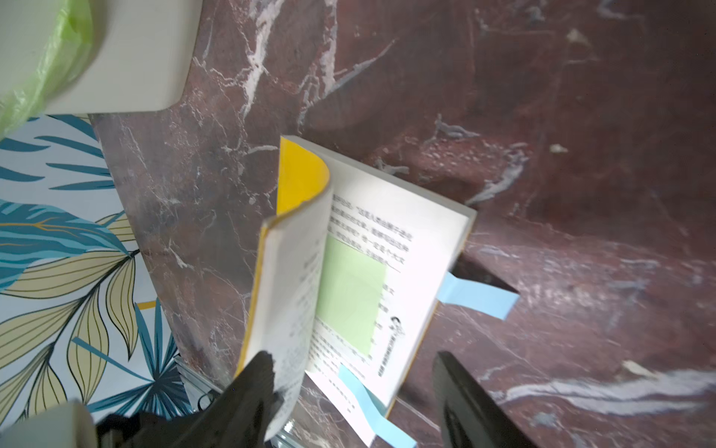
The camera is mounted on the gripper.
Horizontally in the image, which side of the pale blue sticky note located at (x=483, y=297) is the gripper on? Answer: Left.
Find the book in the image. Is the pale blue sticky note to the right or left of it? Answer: Right.
